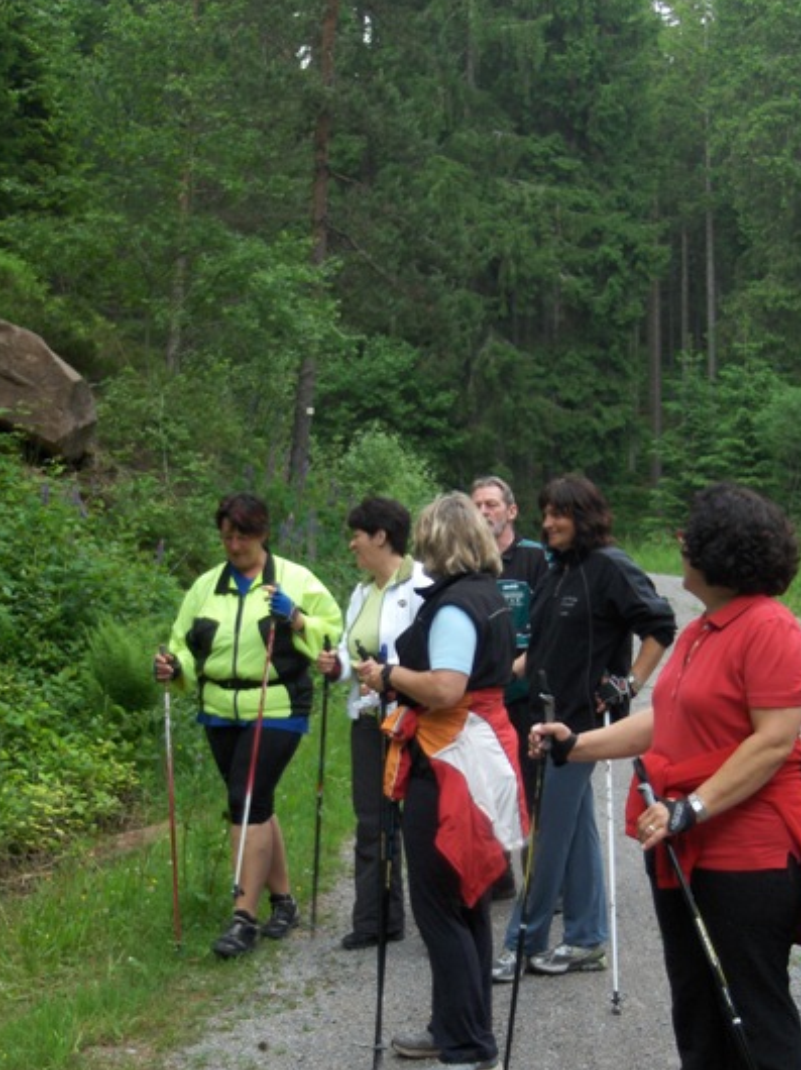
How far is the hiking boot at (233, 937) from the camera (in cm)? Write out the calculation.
Edge pixels: (251, 915), (223, 959)
Physical size parallel to the image plane ≈ 19.0 cm
Size in pixels = √((251 − 223)² + (959 − 915)²) = 52 px
Focal length ≈ 1640 px
Distance = focal length × physical size ÷ size in pixels = 1640 × 19.0 ÷ 52 = 599.2 cm
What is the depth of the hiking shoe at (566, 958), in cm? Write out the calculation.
Edge pixels: (525, 964), (606, 955)
Physical size parallel to the image plane ≈ 26.9 cm
Size in pixels = √((606 − 525)² + (964 − 955)²) = 81 px
Distance = focal length × physical size ÷ size in pixels = 1640 × 26.9 ÷ 81 = 544.6 cm
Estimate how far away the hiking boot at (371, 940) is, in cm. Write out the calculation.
Edge pixels: (341, 942), (402, 938)
Physical size parallel to the image plane ≈ 21.6 cm
Size in pixels = √((402 − 341)² + (942 − 938)²) = 61 px
Distance = focal length × physical size ÷ size in pixels = 1640 × 21.6 ÷ 61 = 580.7 cm
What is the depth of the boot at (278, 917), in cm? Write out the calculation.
Edge pixels: (280, 894), (280, 940)
Physical size parallel to the image plane ≈ 17.5 cm
Size in pixels = 940 − 894 = 46 px
Distance = focal length × physical size ÷ size in pixels = 1640 × 17.5 ÷ 46 = 623.9 cm
